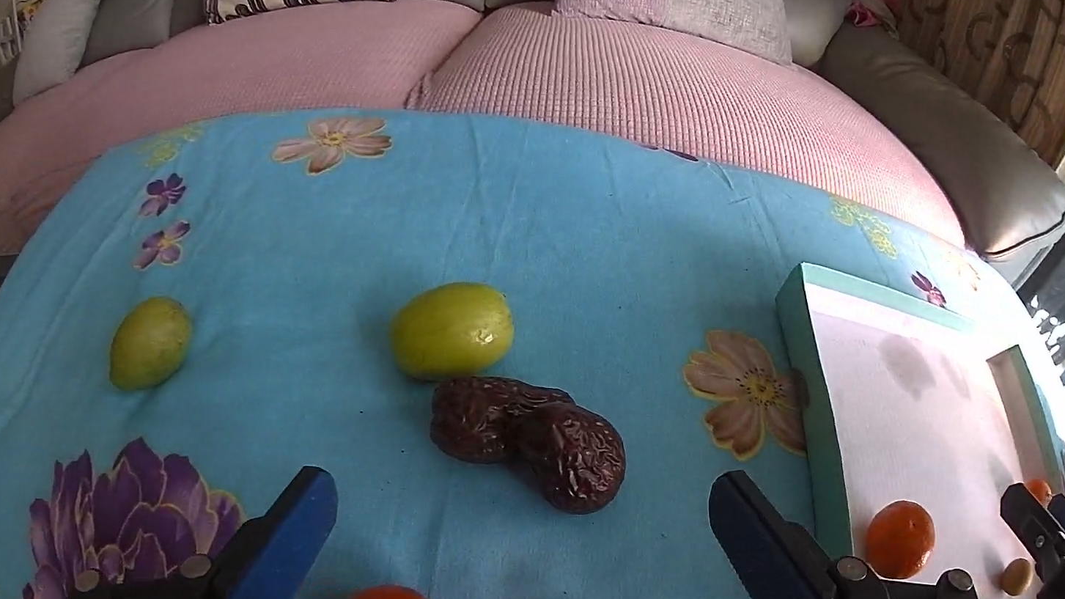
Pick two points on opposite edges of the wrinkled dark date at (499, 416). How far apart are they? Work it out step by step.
Physical size: about 3.0 cm
Edges: (496, 462), (503, 378)
Size in pixels = sqrt((503 - 496)^2 + (462 - 378)^2) = 84 px
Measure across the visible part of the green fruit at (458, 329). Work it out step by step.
Physical size: about 4.9 cm
Edges: (390, 339), (512, 322)
Size in pixels = sqrt((512 - 390)^2 + (339 - 322)^2) = 123 px
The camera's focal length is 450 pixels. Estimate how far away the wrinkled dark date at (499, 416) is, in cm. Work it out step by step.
Depth = focal length * physical size / size in pixels = 450 * 3.0 / 84 = 16.1 cm
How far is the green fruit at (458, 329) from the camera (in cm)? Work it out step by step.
Depth = focal length * physical size / size in pixels = 450 * 4.9 / 123 = 17.9 cm
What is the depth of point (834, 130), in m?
0.399
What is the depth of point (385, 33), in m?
0.467
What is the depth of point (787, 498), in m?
0.163
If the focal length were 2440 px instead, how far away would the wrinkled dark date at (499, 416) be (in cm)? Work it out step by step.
Depth = focal length * physical size / size in pixels = 2440 * 3.0 / 84 = 87.1 cm
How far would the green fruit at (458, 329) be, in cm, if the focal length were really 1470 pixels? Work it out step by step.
Depth = focal length * physical size / size in pixels = 1470 * 4.9 / 123 = 58.6 cm
